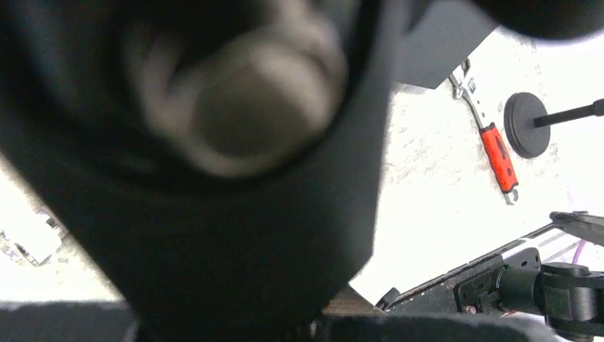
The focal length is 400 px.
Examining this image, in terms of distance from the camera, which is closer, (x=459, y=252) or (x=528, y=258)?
(x=459, y=252)

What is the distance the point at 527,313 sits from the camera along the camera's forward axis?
0.53 metres

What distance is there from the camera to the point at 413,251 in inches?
20.22

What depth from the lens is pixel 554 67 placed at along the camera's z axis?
29.17 inches

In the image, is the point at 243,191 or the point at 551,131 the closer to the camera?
the point at 243,191

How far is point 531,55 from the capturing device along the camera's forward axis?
0.71m

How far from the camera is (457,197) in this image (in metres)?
0.57

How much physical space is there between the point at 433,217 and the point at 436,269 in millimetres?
70

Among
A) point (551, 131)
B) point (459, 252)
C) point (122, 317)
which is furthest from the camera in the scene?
point (551, 131)

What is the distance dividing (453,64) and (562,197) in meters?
0.40

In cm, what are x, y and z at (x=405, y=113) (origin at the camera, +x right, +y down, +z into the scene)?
(13.8, -7.6, 53.7)

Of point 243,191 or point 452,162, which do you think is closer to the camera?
point 243,191

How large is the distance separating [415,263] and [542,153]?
33.0cm

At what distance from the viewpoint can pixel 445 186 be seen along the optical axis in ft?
1.83

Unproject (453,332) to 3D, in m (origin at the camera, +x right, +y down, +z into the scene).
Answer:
(0.012, 0.013, 0.032)

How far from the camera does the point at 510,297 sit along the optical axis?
1.776ft

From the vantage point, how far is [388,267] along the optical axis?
1.609 feet

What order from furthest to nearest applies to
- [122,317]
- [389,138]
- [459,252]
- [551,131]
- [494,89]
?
1. [551,131]
2. [494,89]
3. [459,252]
4. [389,138]
5. [122,317]

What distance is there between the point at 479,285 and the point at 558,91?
1.389 ft

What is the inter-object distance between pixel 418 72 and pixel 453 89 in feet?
0.43

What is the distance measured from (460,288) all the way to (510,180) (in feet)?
0.63

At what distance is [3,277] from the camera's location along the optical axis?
302mm

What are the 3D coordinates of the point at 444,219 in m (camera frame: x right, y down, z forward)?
(0.197, 0.067, 0.549)
